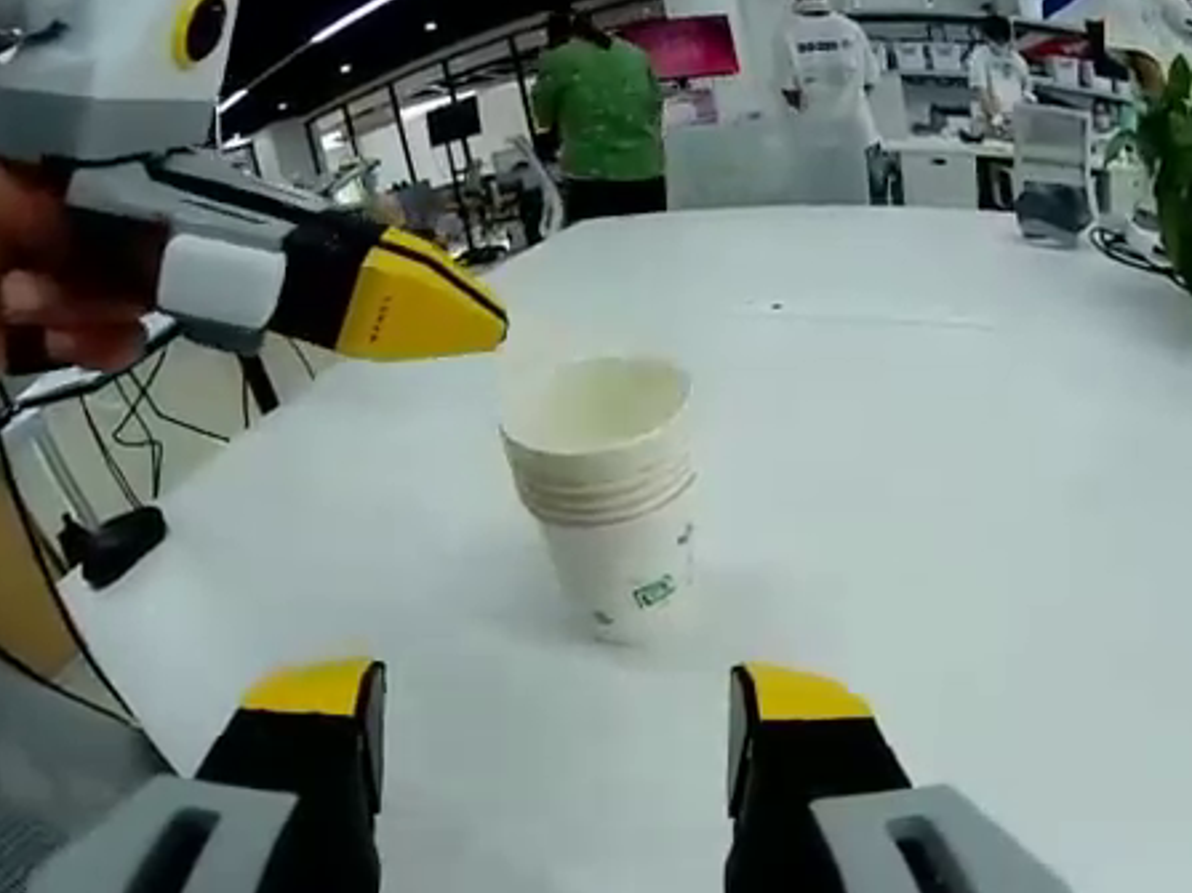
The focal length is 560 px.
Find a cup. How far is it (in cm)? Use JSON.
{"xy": [617, 446], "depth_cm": 18.4}
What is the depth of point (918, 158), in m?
2.004
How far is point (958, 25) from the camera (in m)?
2.603
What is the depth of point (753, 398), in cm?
40.3
